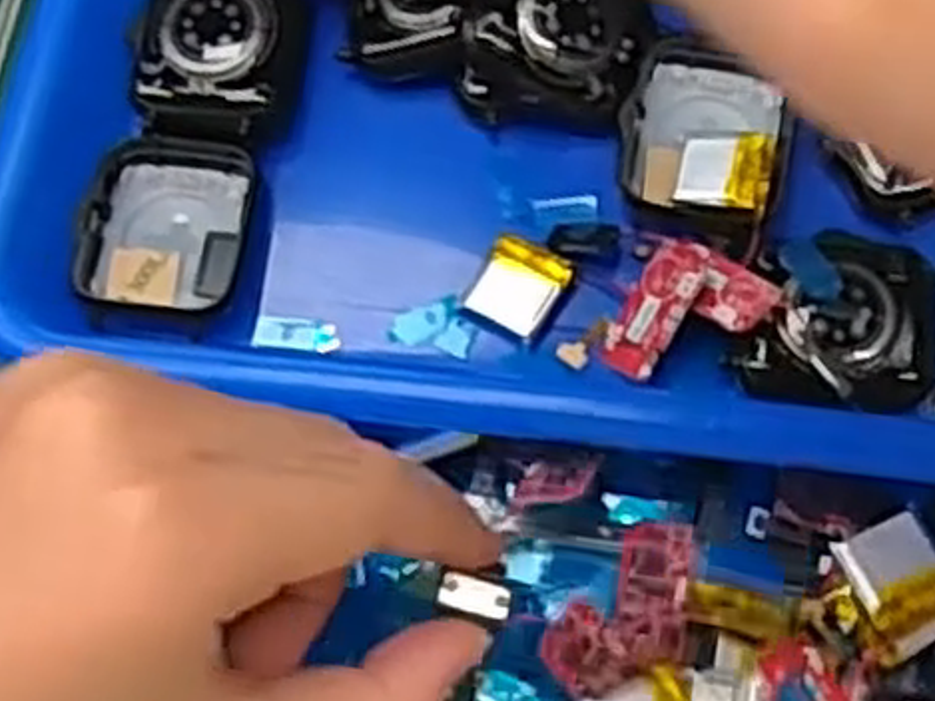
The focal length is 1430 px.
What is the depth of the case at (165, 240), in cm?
31.6
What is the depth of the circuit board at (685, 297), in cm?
29.8
